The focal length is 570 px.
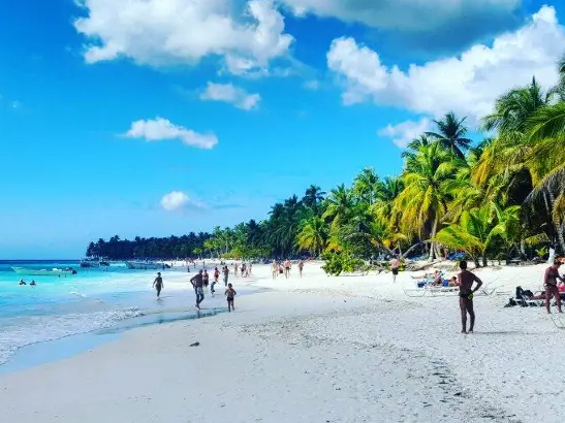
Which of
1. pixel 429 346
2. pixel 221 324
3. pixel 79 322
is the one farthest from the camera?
pixel 79 322

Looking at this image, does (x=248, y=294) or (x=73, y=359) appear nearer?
(x=73, y=359)

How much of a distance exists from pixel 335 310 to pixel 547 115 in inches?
394

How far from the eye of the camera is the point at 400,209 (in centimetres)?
4438

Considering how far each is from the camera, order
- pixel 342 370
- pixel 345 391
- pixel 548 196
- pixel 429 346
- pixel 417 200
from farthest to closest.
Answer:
pixel 417 200 → pixel 548 196 → pixel 429 346 → pixel 342 370 → pixel 345 391

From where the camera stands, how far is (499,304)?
16.6 meters

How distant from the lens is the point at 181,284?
2053 inches

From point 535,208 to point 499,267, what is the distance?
711 cm

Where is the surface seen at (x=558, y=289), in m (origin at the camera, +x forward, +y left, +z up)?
(13.95, -7.06, -1.99)

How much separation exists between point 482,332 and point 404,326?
2554 mm

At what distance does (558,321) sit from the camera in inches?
471

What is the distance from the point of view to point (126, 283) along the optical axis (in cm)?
5553

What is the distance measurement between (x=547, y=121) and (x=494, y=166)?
14.9 metres

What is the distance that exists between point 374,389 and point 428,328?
236 inches

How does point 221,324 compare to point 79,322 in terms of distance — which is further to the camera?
point 79,322

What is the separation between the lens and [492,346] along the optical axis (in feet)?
32.0

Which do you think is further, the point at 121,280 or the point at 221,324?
the point at 121,280

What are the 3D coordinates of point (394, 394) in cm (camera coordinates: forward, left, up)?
(700, -142, -232)

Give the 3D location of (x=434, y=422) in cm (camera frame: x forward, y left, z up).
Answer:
(572, -158, -220)

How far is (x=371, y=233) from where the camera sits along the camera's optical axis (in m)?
47.2

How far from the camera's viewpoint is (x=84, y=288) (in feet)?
156

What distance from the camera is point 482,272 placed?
2709 centimetres

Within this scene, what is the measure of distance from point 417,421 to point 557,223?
24284mm
